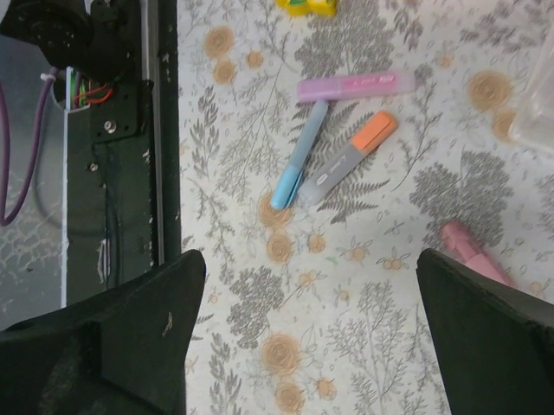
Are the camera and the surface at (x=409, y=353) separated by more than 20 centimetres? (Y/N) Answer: Y.
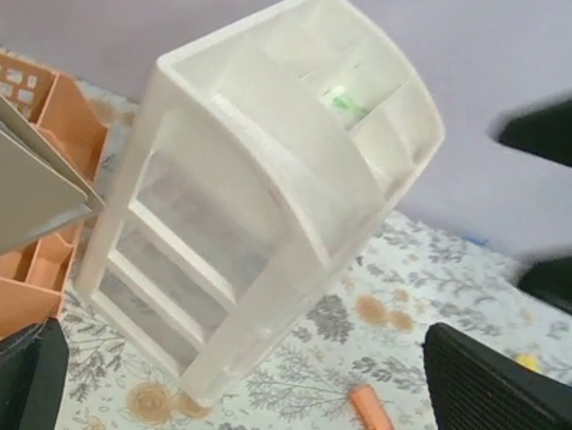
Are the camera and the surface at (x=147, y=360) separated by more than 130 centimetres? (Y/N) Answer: N.
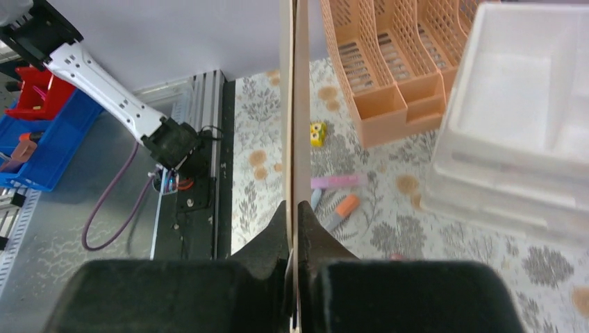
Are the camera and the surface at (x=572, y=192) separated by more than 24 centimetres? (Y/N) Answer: Y.
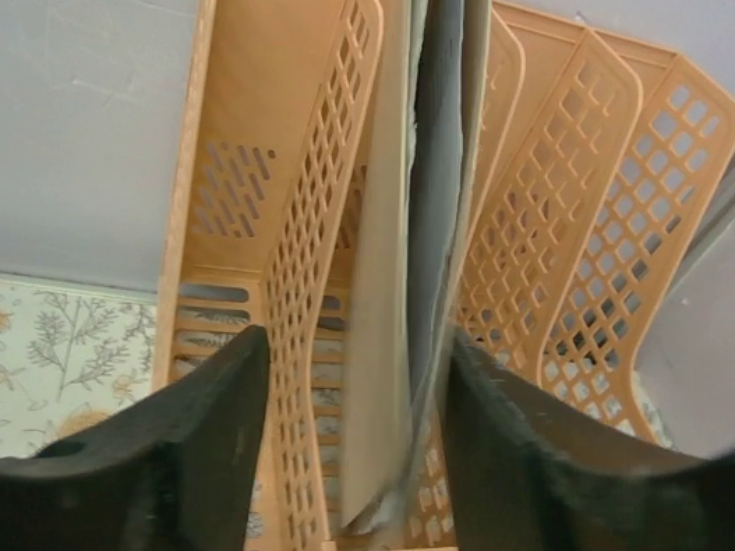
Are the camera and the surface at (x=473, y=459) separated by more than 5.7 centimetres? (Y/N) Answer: Y.
